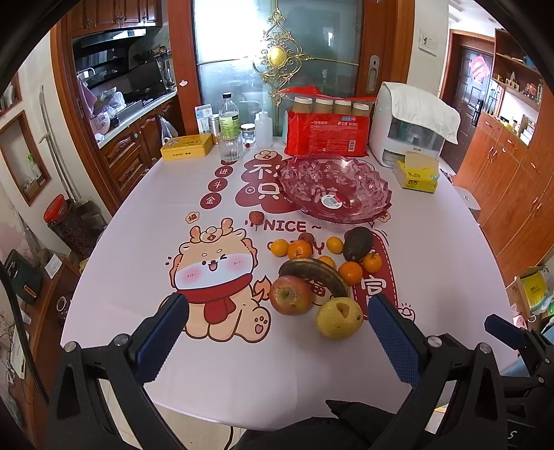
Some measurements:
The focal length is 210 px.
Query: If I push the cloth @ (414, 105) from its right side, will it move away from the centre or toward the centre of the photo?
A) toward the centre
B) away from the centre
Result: A
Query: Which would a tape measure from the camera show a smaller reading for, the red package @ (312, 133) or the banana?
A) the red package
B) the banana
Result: B
